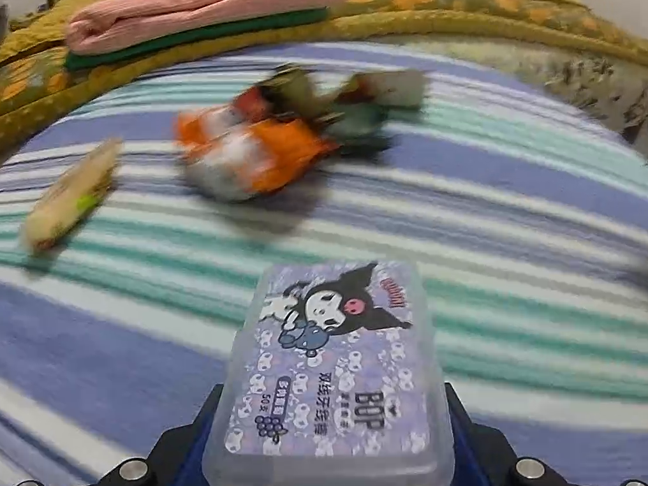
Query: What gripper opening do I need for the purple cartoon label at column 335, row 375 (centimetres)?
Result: 4.8 centimetres
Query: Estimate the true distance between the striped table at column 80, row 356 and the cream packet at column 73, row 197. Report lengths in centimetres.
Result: 10.5 centimetres
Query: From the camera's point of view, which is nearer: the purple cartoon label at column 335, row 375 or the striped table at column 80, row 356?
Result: the purple cartoon label
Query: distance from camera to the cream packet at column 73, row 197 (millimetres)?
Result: 193 millimetres
